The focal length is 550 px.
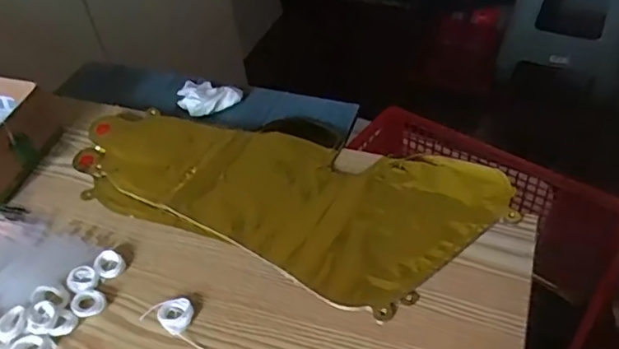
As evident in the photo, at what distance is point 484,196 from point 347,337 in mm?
196

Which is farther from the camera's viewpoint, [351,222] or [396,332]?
[351,222]

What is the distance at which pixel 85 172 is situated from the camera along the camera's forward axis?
0.606m

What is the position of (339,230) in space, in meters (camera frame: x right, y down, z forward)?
(0.028, 0.051, 0.507)

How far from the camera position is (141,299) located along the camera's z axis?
19.23 inches

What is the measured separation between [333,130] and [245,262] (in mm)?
204

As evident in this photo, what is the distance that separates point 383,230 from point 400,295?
0.210ft

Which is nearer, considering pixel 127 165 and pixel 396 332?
pixel 396 332

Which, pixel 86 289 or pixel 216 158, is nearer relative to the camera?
pixel 86 289

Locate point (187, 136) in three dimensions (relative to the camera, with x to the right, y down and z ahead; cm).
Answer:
(-13.7, -4.3, 61.7)

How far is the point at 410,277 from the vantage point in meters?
0.482

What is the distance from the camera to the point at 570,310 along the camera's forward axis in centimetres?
74.7

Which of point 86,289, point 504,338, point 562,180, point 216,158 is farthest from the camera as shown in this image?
point 562,180

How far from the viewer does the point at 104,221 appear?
0.555 metres

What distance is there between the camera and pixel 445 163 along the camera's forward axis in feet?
1.857

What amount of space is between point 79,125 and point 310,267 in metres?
0.354

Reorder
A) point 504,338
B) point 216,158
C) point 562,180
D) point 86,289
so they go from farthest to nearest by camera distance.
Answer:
point 562,180, point 216,158, point 86,289, point 504,338

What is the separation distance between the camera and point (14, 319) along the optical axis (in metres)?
0.470

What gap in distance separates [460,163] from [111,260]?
0.355 m

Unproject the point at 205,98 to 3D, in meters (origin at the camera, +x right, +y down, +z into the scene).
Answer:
(-0.128, -0.093, 0.676)

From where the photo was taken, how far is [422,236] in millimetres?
505

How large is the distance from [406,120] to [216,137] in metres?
0.542

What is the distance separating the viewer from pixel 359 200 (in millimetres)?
535
